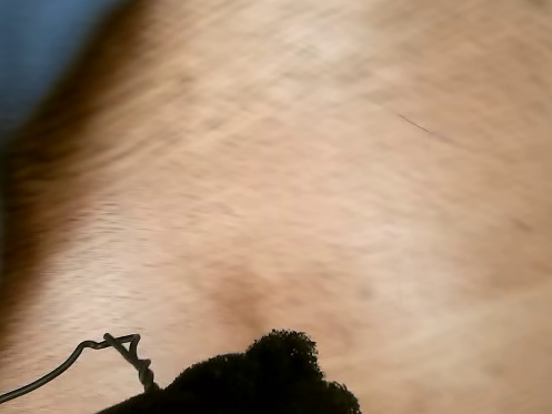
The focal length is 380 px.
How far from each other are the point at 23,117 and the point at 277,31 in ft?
0.255

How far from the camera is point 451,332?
0.367ft

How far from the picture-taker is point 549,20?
0.362 feet

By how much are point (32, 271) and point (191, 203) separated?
5.3 cm

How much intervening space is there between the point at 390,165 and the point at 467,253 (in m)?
0.032

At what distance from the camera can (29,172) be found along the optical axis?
10.4 centimetres

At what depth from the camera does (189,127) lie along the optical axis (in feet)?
0.346

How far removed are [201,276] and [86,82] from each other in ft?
0.216

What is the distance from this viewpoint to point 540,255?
0.367 feet

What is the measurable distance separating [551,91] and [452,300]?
0.061 meters

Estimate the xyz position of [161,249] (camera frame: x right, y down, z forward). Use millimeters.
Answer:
(-33, 12, 105)

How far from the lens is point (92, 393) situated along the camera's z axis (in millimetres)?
107

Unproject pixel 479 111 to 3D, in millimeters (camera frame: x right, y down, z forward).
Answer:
(53, -25, 110)

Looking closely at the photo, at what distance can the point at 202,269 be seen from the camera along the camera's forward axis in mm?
106

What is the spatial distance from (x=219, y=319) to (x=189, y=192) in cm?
3.8

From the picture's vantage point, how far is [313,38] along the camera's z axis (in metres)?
0.108

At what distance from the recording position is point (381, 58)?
0.357 feet

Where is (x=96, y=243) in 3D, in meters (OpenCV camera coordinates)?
(-0.053, 0.011, 0.105)
